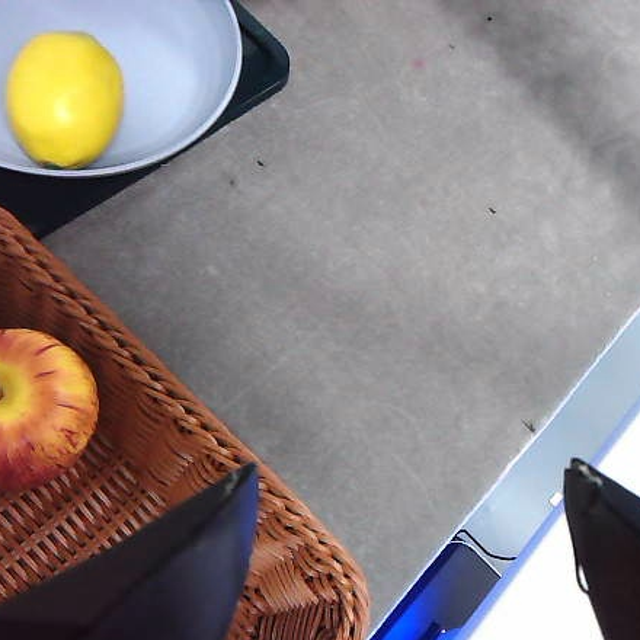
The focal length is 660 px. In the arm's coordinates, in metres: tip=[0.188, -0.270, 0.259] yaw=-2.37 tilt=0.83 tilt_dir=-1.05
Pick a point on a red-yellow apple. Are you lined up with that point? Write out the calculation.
Red-yellow apple: at (9, 408)
Spot straight below the gripper: (299, 584)
Gap right in the image: about -0.127 m
Gap up in the image: about 0.063 m
Image right, in the arm's axes = (cos(yaw), sin(yaw)) = (cos(-2.37), sin(-2.37)) = (-0.717, -0.697)
Image up, in the arm's axes = (-sin(yaw), cos(yaw)) = (0.697, -0.717)
Move = gap right * image right + gap up * image up = -0.127 * (-0.717, -0.697) + 0.063 * (0.697, -0.717) = (0.135, 0.043) m
Target = tip + move = (0.188, -0.270) + (0.135, 0.043) = (0.323, -0.227) m
Length of the move = sqrt(0.135^2 + 0.043^2) = 0.142 m
Lined up (within 0.02 m)? 0.142 >= 0.02, so no
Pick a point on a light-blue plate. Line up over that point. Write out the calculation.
Light-blue plate: at (185, 60)
Spot straight below the gripper: (299, 584)
Gap right in the image: about -0.097 m
Gap up in the image: about 0.335 m
Image right, in the arm's axes = (cos(yaw), sin(yaw)) = (cos(-2.37), sin(-2.37)) = (-0.717, -0.697)
Image up, in the arm's axes = (-sin(yaw), cos(yaw)) = (0.697, -0.717)
Move = gap right * image right + gap up * image up = -0.097 * (-0.717, -0.697) + 0.335 * (0.697, -0.717) = (0.303, -0.173) m
Target = tip + move = (0.188, -0.270) + (0.303, -0.173) = (0.491, -0.443) m
Length of the move = sqrt(0.303^2 + (-0.173)^2) = 0.349 m
Lined up already (within 0.02 m)? 0.349 >= 0.02, so no
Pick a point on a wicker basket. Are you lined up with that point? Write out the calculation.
Wicker basket: at (157, 480)
Spot straight below the gripper: (299, 584)
Gap right in the image: about -0.072 m
Gap up in the image: about 0.051 m
Image right, in the arm's axes = (cos(yaw), sin(yaw)) = (cos(-2.37), sin(-2.37)) = (-0.717, -0.697)
Image up, in the arm's axes = (-sin(yaw), cos(yaw)) = (0.697, -0.717)
Move = gap right * image right + gap up * image up = -0.072 * (-0.717, -0.697) + 0.051 * (0.697, -0.717) = (0.087, 0.014) m
Target = tip + move = (0.188, -0.270) + (0.087, 0.014) = (0.275, -0.256) m
Length of the move = sqrt(0.087^2 + 0.014^2) = 0.088 m
Lined up (within 0.02 m)? 0.088 >= 0.02, so no
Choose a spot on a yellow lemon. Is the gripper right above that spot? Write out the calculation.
Yellow lemon: at (64, 96)
Spot straight below the gripper: (299, 584)
Gap right in the image: about -0.146 m
Gap up in the image: about 0.243 m
Image right, in the arm's axes = (cos(yaw), sin(yaw)) = (cos(-2.37), sin(-2.37)) = (-0.717, -0.697)
Image up, in the arm's axes = (-sin(yaw), cos(yaw)) = (0.697, -0.717)
Move = gap right * image right + gap up * image up = -0.146 * (-0.717, -0.697) + 0.243 * (0.697, -0.717) = (0.274, -0.072) m
Target = tip + move = (0.188, -0.270) + (0.274, -0.072) = (0.462, -0.342) m
Length of the move = sqrt(0.274^2 + (-0.072)^2) = 0.283 m
Lined up (within 0.02 m)? 0.283 >= 0.02, so no
